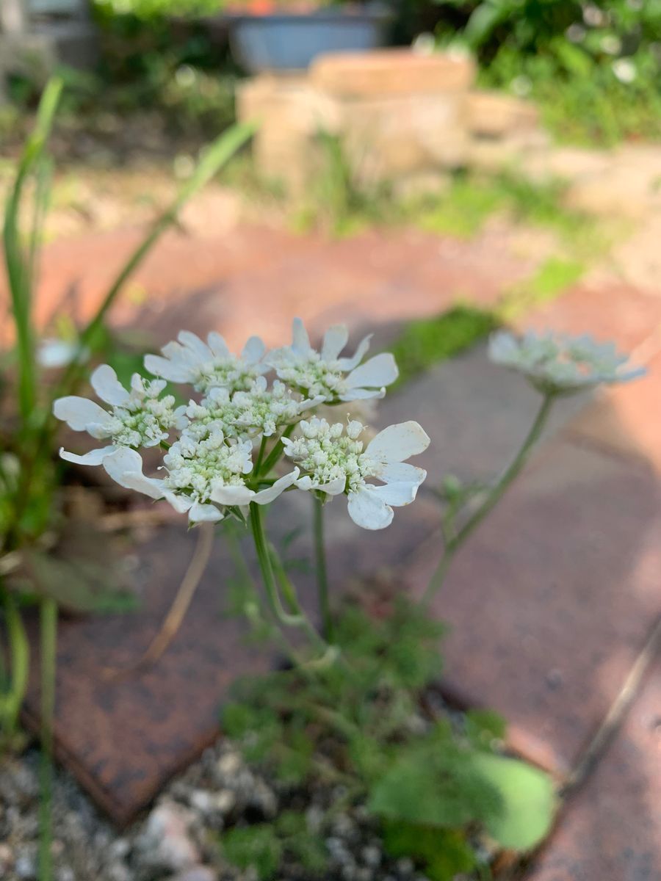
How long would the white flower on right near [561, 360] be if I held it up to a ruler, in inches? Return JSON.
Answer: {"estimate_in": 2.0}
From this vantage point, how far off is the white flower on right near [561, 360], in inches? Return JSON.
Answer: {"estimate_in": 14.2}
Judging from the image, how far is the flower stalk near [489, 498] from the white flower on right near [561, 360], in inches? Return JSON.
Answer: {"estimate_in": 2.0}
